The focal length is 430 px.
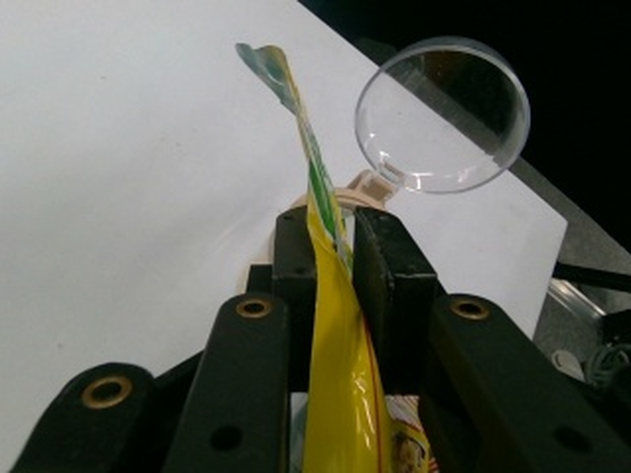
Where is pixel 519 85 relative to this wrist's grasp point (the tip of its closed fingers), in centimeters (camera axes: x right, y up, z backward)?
(8.4, 6.7, -7.6)

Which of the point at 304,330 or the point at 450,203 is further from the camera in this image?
the point at 450,203

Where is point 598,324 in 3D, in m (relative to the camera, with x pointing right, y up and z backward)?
(0.932, -0.290, -1.457)

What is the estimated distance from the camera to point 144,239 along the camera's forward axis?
0.909 feet

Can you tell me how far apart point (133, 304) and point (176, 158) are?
0.370 ft

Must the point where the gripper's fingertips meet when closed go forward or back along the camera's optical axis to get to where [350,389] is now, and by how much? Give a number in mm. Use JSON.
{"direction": "back", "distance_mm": 33}

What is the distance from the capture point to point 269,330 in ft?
0.227

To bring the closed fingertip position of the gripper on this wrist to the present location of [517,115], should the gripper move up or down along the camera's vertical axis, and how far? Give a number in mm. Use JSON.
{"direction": "up", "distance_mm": 57}

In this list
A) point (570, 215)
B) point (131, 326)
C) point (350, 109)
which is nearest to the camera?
point (131, 326)

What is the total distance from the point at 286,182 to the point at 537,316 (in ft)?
0.824

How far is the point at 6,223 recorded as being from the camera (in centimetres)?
24.7

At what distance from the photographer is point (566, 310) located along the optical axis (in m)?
1.477

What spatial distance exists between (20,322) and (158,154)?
0.142 m

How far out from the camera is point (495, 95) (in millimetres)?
199

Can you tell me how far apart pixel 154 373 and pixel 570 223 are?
1653 millimetres

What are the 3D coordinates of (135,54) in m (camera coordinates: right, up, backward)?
(-0.144, 0.146, -0.333)

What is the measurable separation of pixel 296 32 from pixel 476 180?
28.0 centimetres

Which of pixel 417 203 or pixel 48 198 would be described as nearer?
pixel 48 198

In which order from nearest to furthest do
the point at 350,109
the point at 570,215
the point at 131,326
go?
1. the point at 131,326
2. the point at 350,109
3. the point at 570,215

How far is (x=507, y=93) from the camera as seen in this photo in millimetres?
195

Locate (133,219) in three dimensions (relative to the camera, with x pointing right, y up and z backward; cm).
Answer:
(-12.2, 1.1, -27.9)

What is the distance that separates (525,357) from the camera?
0.209 feet

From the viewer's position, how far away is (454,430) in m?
0.070

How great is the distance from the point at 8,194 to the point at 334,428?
270 mm

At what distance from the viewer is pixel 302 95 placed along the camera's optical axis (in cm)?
38.7

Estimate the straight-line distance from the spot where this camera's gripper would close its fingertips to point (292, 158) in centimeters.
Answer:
25.1

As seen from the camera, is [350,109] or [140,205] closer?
[140,205]
